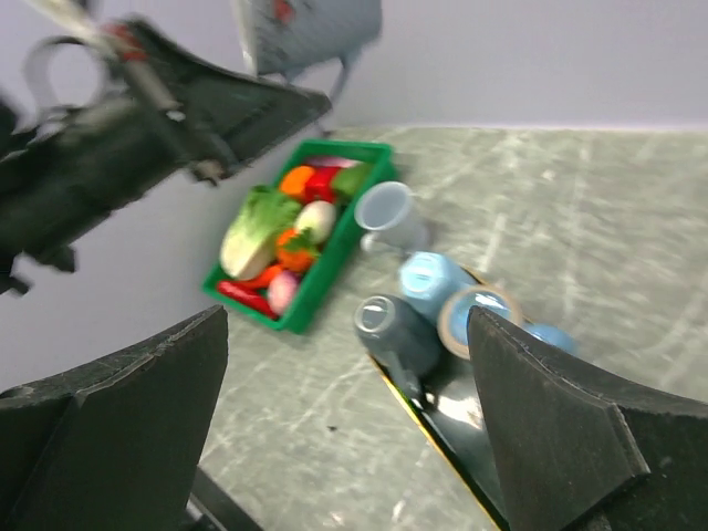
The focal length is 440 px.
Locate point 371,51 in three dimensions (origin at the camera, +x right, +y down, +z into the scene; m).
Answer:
(0.015, -0.361, 0.738)

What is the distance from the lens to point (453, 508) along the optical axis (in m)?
0.471

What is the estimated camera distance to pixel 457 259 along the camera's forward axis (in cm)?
63.9

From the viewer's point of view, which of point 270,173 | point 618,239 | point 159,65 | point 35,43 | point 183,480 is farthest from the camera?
point 270,173

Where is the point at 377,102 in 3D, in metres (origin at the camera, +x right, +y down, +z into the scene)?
(0.030, -0.315, 0.851)

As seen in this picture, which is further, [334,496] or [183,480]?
[334,496]

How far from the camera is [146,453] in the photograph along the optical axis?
0.093m

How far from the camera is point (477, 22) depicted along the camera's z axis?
59.4 centimetres

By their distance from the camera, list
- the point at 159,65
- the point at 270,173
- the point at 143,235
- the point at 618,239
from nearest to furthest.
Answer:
the point at 159,65 → the point at 618,239 → the point at 143,235 → the point at 270,173

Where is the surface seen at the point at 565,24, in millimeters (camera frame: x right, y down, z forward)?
(255, -298, 538)

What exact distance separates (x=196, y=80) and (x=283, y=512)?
0.531 m

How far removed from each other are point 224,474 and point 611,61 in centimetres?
78.0

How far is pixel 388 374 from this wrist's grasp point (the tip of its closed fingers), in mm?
460

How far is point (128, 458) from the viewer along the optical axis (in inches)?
3.40

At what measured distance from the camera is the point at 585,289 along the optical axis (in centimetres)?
52.6

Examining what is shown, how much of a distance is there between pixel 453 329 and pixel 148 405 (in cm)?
38.4

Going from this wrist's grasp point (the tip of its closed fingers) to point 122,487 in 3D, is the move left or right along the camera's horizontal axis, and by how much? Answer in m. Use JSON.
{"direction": "left", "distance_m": 0.042}

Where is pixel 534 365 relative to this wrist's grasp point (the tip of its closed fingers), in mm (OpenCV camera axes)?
(42, 3, -58)

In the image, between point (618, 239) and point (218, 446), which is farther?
point (218, 446)

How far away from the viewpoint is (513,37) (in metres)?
0.587

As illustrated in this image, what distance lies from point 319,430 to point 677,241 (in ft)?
1.672

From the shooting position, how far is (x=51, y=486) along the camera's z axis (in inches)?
2.62

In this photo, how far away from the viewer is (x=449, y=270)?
497 mm

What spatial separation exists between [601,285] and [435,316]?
0.204 metres

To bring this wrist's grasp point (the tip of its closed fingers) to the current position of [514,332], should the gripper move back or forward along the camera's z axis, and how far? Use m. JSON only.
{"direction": "back", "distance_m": 0.035}

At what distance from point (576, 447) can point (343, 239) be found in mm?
652

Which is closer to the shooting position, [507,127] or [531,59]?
[531,59]
